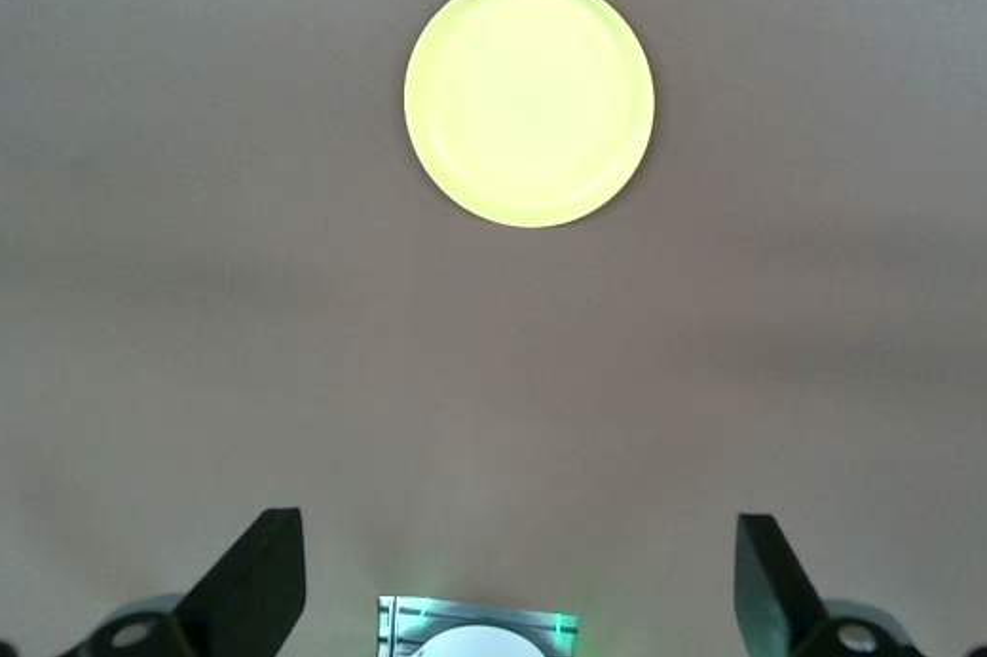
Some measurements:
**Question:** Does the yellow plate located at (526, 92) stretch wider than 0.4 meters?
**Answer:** nope

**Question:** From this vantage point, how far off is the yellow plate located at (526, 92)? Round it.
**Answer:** It's 56 centimeters away.

